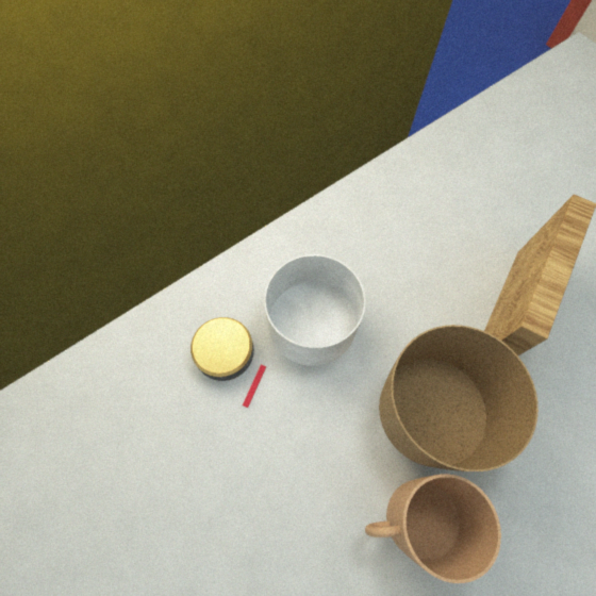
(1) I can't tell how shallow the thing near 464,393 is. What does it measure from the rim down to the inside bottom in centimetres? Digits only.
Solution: 11.7
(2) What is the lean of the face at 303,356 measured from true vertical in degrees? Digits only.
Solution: 0
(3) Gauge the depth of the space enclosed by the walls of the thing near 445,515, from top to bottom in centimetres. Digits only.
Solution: 10.3
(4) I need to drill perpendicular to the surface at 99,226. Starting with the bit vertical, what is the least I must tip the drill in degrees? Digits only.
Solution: 90
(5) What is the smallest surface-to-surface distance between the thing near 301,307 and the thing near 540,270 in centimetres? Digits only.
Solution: 16.8
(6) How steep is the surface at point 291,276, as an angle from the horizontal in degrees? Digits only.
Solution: 90
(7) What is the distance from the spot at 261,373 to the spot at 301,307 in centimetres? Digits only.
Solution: 11.5
